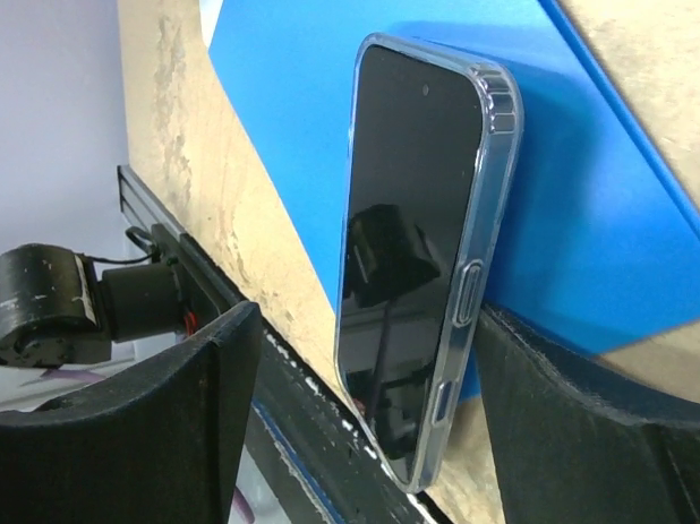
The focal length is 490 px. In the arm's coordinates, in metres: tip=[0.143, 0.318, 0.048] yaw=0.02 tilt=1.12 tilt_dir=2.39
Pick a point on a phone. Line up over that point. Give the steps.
Phone: pixel (437, 101)
Going straight down, the gripper lands at: (405, 303)
Offset right in the picture ≈ 0.017 m
Offset up in the picture ≈ 0.061 m
Picture right, in the arm's axes = (cos(yaw), sin(yaw)) = (cos(0.02), sin(0.02)) = (1.000, 0.020)
Picture up, in the arm's axes = (-sin(yaw), cos(yaw)) = (-0.020, 1.000)
Move = offset right × picture right + offset up × picture up = 0.017 × (1.000, 0.020) + 0.061 × (-0.020, 1.000) = (0.016, 0.061) m
New position = tip + move = (0.143, 0.318) + (0.016, 0.061) = (0.159, 0.379) m
Length of the move = √(0.016² + 0.061²) = 0.063 m
Lined up to begin with (within 0.02 m)? 0.063 ≥ 0.02, so no
